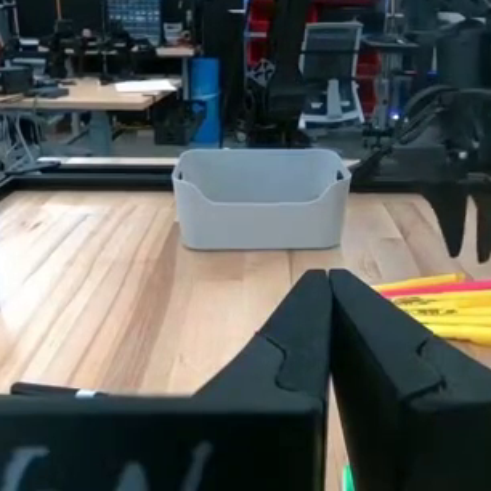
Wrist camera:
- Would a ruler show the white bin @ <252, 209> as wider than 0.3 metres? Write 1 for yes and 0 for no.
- 0
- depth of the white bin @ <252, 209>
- From the viewpoint of this photo, the white bin @ <252, 209> is 558 millimetres away.
